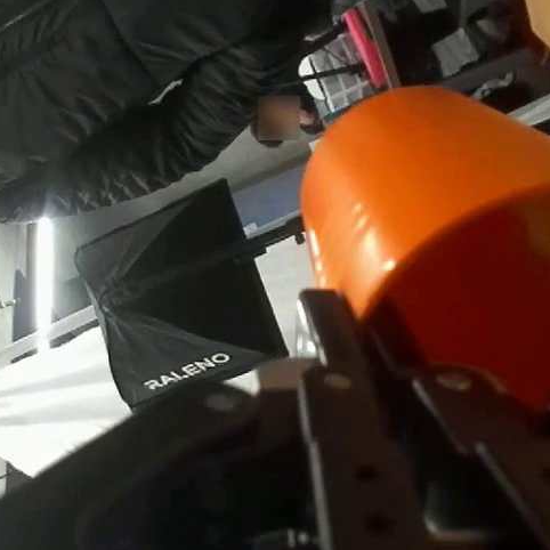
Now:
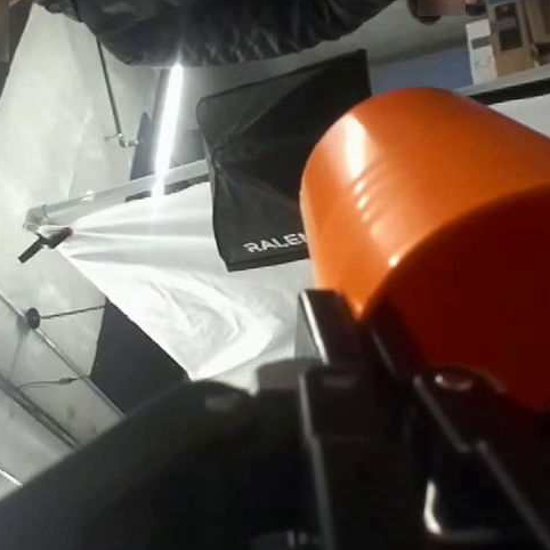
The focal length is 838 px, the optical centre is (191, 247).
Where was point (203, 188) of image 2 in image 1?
[93, 335]
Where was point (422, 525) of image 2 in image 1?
on the gripper
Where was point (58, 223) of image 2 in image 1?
out of view
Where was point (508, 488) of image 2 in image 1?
on the gripper
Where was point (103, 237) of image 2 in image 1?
out of view
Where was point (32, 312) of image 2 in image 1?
out of view
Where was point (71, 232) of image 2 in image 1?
out of view
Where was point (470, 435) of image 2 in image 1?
on the gripper
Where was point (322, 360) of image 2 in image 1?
on the gripper
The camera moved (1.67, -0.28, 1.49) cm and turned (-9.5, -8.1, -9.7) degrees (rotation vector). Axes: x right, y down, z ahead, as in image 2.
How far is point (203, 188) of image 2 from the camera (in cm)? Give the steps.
Match in image 1: (93, 335)
Lens distortion: small
With the camera's turn undone = (93, 335) rotated by (9.5, 8.1, 9.7) degrees = (210, 188)
Parallax in x = 210 - 203 = 7 px, too small to triangulate
Estimated depth ≈ 195.2 cm
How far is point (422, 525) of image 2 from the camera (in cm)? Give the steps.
Match in image 1: it moves with the camera, so can't triangulate
Estimated depth ≈ 8.9 cm
